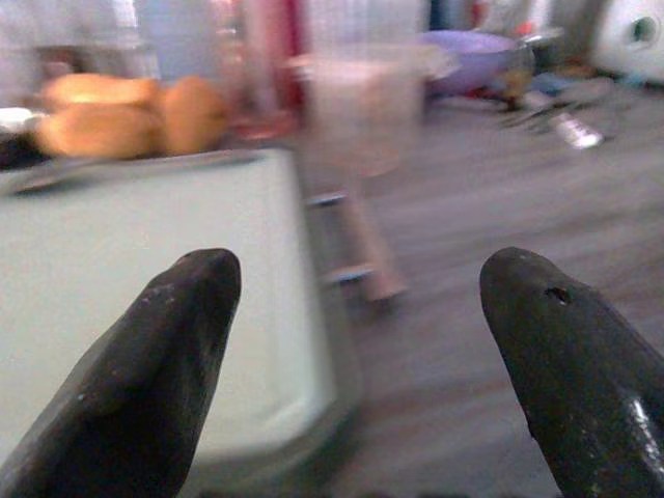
The z-distance from the camera to the surface at (561, 139) is 423 mm.
The camera is separated from the surface at (73, 387) by 59 mm.
The camera is separated from the surface at (381, 404) by 167 mm.
From the camera, the surface at (225, 103) is more distant than the surface at (576, 406) by 335 mm.
The direct distance between the surface at (225, 103) and the surface at (648, 174) works out to 383 mm.
From the lens, the surface at (648, 174) is about 358 mm away.
The image puts the surface at (277, 25) at a depth of 374 mm.
